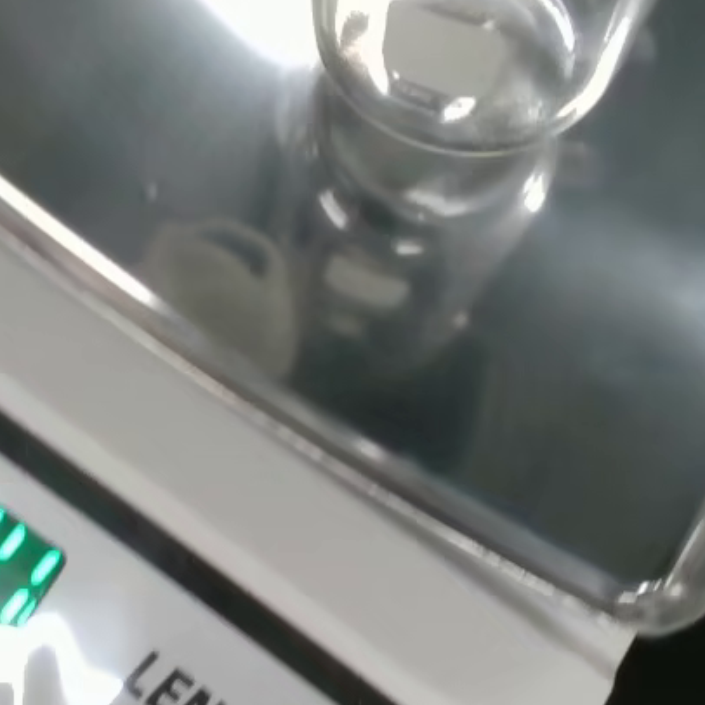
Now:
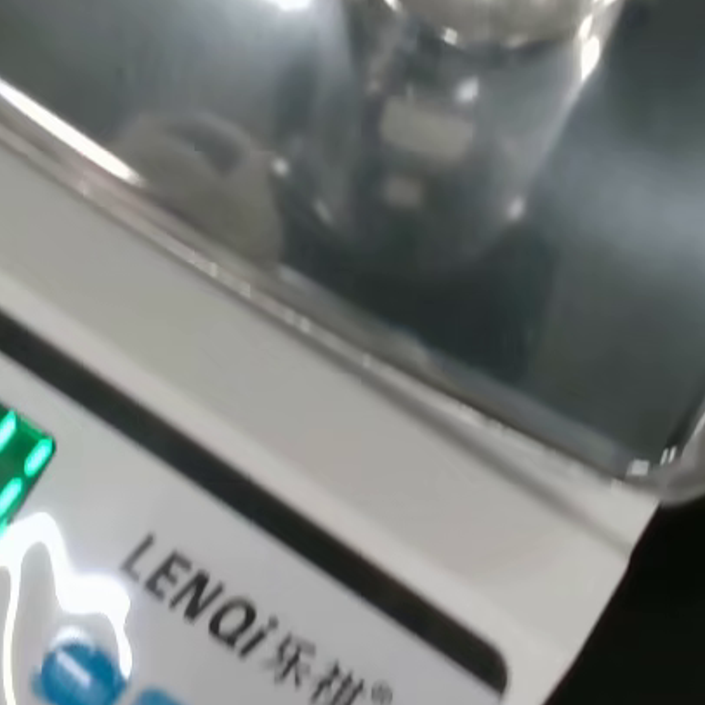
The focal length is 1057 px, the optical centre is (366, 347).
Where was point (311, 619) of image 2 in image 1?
out of view
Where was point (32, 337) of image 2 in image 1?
[46, 452]
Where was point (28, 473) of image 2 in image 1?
[35, 583]
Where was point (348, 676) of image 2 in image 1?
out of view
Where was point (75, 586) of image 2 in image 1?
[76, 695]
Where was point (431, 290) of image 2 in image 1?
[432, 420]
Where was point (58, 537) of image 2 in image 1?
[61, 647]
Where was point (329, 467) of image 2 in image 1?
[329, 586]
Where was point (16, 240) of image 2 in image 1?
[35, 358]
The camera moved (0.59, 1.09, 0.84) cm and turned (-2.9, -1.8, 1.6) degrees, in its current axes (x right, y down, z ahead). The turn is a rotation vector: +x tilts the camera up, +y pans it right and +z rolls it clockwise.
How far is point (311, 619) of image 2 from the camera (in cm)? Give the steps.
Match in image 1: out of view, so can't triangulate
Depth by eye ≈ 16.0 cm
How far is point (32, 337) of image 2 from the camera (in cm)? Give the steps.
Match in image 1: (46, 452)
Lens distortion: small
With the camera's turn undone = (46, 452) rotated by (2.9, 1.8, -1.6) degrees = (85, 406)
Shift in y = 406 - 337 = 69 px
Pixels from centre = 406 - 347 = 59 px
Depth = (focal length · move down - pixels from centre · move ahead) / shift = (1057 · 1.09 - 59 · 0.84) / 69 = (1152.13 - 49.56) / 69 = 1102.57 / 69 = 16.0 cm
